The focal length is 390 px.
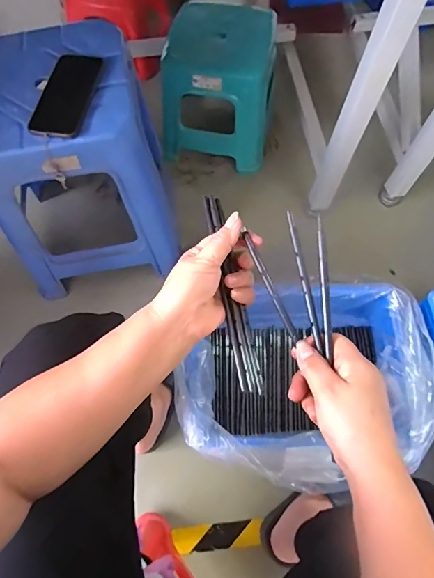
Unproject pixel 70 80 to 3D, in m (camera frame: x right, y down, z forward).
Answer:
(-0.239, -0.340, 0.629)

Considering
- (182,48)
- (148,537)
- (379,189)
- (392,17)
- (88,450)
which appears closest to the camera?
(88,450)

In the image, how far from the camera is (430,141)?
2.859 feet

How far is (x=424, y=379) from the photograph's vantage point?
2.440 feet

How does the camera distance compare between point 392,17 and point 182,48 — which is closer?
point 392,17

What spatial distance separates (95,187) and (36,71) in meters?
0.43

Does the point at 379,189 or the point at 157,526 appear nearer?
the point at 157,526

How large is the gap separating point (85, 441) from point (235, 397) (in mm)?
519

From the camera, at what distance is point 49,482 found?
0.34 metres

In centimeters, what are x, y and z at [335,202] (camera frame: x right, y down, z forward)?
(31.0, -22.7, 106.8)

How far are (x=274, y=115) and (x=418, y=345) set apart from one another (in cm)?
72.9

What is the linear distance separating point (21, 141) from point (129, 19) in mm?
672

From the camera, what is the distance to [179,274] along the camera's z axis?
382 millimetres

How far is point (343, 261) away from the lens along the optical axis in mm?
1011

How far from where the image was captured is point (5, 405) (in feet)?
1.10

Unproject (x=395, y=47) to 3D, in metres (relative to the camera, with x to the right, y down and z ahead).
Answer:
(0.269, -0.366, 0.619)

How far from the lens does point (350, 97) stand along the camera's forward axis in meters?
0.72

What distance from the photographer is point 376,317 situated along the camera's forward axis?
2.964 ft

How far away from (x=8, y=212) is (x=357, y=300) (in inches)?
27.33

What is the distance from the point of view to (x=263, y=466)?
27.27 inches

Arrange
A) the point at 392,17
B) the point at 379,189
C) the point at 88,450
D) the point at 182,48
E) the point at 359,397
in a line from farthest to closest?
the point at 379,189 > the point at 182,48 > the point at 392,17 > the point at 88,450 > the point at 359,397

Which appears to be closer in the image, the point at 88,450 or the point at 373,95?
the point at 88,450

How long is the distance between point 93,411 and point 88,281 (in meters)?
0.62
